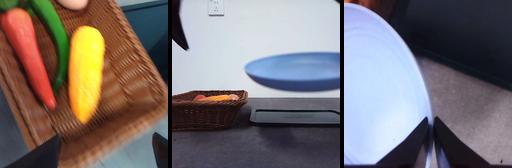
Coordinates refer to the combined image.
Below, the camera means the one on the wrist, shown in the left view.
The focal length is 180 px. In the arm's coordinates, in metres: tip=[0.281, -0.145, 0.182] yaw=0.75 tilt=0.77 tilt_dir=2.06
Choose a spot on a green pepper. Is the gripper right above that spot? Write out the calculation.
Green pepper: at (53, 35)
Going straight down, the gripper lands at: (88, 150)
Error right in the picture ≈ -0.057 m
Error up in the picture ≈ 0.169 m
Picture right, in the arm's axes = (cos(yaw), sin(yaw)) = (cos(0.75), sin(0.75)) = (0.732, 0.682)
Picture up, in the arm's axes = (-sin(yaw), cos(yaw)) = (-0.682, 0.732)
Move = error right * picture right + error up * picture up = -0.057 * (0.732, 0.682) + 0.169 * (-0.682, 0.732) = (-0.157, 0.085) m
Target = tip + move = (0.281, -0.145) + (-0.157, 0.085) = (0.124, -0.060) m
Length of the move = sqrt((-0.157)^2 + 0.085^2) = 0.179 m
Lined up (within 0.02 m)? 0.179 >= 0.02, so no
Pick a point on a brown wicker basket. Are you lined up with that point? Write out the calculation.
Brown wicker basket: at (136, 91)
Going straight down, the gripper lands at: (88, 150)
Error right in the picture ≈ 0.079 m
Error up in the picture ≈ 0.096 m
Picture right, in the arm's axes = (cos(yaw), sin(yaw)) = (cos(0.75), sin(0.75)) = (0.732, 0.682)
Picture up, in the arm's axes = (-sin(yaw), cos(yaw)) = (-0.682, 0.732)
Move = error right * picture right + error up * picture up = 0.079 * (0.732, 0.682) + 0.096 * (-0.682, 0.732) = (-0.008, 0.124) m
Target = tip + move = (0.281, -0.145) + (-0.008, 0.124) = (0.273, -0.021) m
Length of the move = sqrt((-0.008)^2 + 0.124^2) = 0.124 m
Lined up (within 0.02 m)? 0.124 >= 0.02, so no
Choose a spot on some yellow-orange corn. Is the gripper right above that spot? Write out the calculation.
Yellow-orange corn: at (85, 73)
Going straight down, the gripper lands at: (88, 150)
Error right in the picture ≈ -0.008 m
Error up in the picture ≈ 0.102 m
Picture right, in the arm's axes = (cos(yaw), sin(yaw)) = (cos(0.75), sin(0.75)) = (0.732, 0.682)
Picture up, in the arm's axes = (-sin(yaw), cos(yaw)) = (-0.682, 0.732)
Move = error right * picture right + error up * picture up = -0.008 * (0.732, 0.682) + 0.102 * (-0.682, 0.732) = (-0.075, 0.069) m
Target = tip + move = (0.281, -0.145) + (-0.075, 0.069) = (0.206, -0.076) m
Length of the move = sqrt((-0.075)^2 + 0.069^2) = 0.102 m
Lined up (within 0.02 m)? 0.102 >= 0.02, so no
